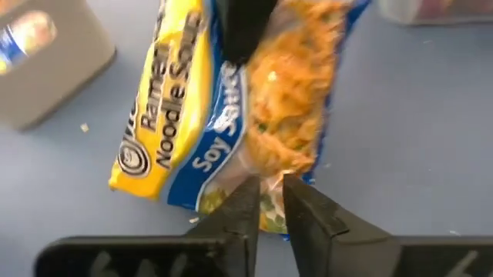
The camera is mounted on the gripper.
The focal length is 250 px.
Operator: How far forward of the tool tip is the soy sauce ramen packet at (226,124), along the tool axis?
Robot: 1.0 cm
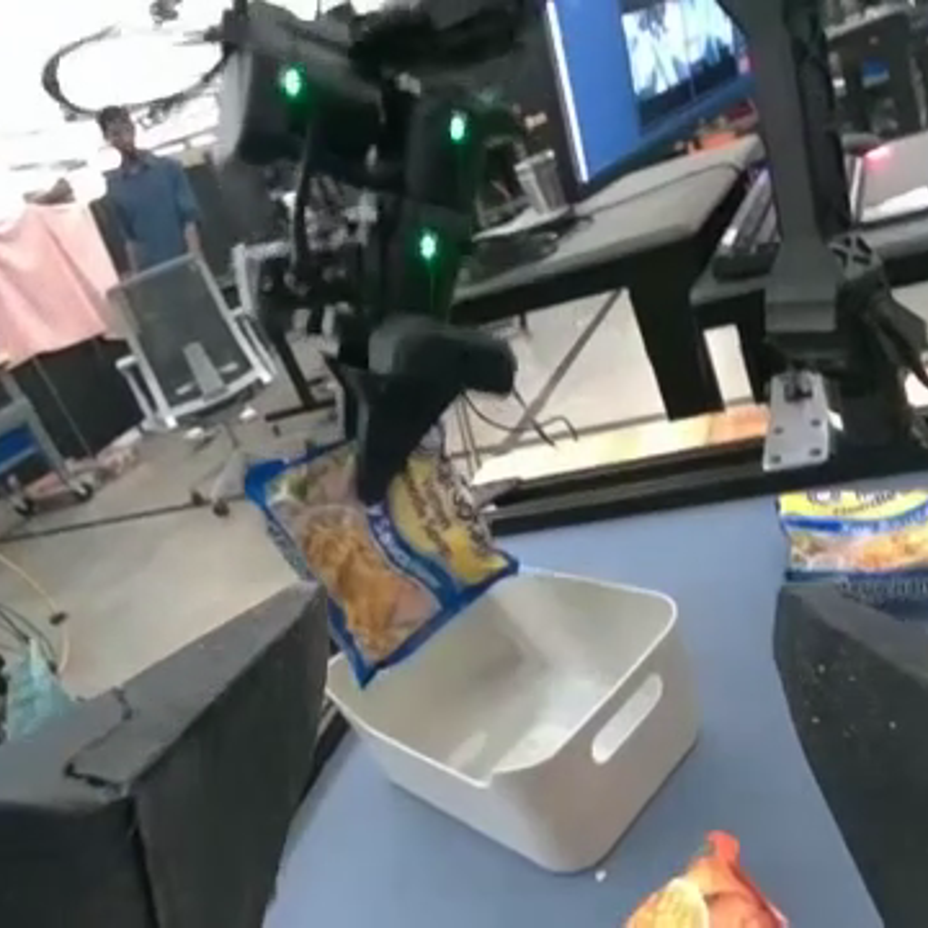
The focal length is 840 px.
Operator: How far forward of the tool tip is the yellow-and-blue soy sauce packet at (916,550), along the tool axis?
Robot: 33.4 cm
